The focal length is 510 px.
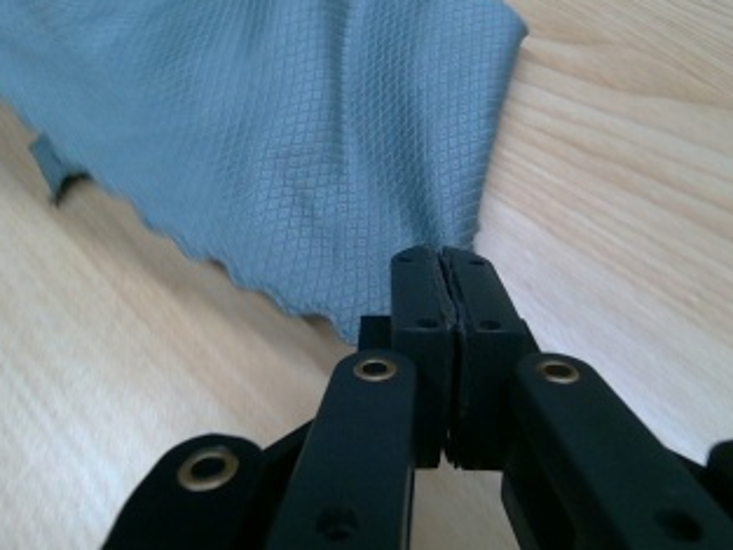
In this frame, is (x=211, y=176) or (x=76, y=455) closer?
(x=76, y=455)

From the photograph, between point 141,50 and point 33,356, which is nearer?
point 33,356

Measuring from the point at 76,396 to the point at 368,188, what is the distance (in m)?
0.086

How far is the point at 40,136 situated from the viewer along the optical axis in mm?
161

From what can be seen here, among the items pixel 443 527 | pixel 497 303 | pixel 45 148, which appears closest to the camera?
pixel 497 303

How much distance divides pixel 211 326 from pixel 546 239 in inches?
3.58

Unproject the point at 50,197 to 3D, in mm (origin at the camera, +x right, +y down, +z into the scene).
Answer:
(-92, -23, 152)

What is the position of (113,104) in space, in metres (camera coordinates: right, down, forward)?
(-0.079, -0.054, 0.163)

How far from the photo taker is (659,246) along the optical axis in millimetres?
134

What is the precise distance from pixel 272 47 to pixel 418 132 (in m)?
0.055

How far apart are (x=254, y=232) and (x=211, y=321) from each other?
26mm

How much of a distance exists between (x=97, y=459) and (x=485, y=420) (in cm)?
8.8

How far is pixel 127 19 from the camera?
17.4 cm

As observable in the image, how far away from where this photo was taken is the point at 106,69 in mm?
169

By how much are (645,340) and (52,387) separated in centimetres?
14.3

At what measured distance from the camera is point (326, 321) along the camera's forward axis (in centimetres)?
11.4

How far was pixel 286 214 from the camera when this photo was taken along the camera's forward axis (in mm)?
126

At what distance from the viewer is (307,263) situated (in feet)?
0.383

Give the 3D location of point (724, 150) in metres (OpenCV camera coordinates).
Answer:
(0.110, -0.038, 0.149)

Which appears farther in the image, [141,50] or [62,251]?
[141,50]

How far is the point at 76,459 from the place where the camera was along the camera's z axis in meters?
0.115

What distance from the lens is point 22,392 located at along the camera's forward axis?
12.4 centimetres

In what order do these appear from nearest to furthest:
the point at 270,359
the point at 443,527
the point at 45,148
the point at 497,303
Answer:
the point at 497,303, the point at 443,527, the point at 270,359, the point at 45,148
